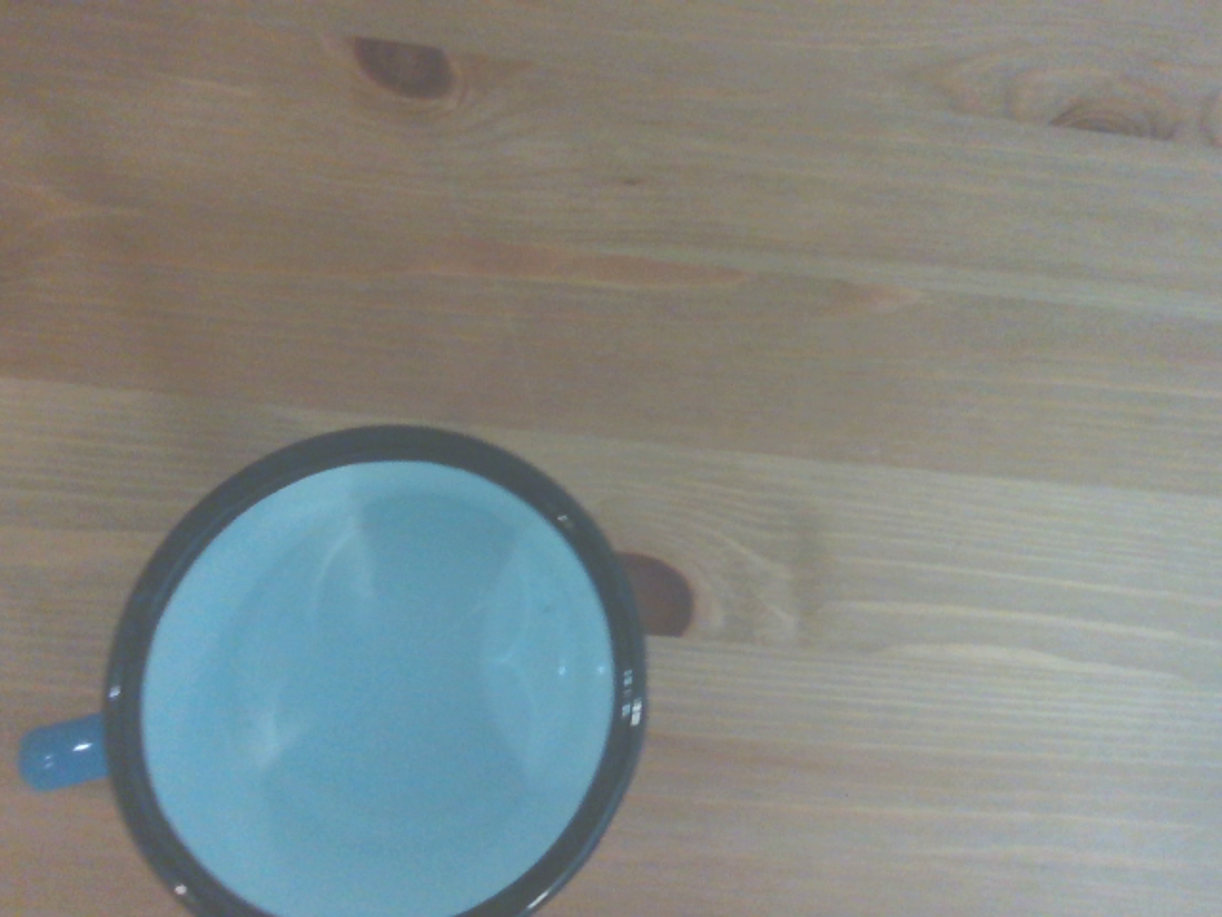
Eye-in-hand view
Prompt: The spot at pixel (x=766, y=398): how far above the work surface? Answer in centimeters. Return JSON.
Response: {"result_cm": 0.0}

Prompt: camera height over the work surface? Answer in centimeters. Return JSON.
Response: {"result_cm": 28.2}

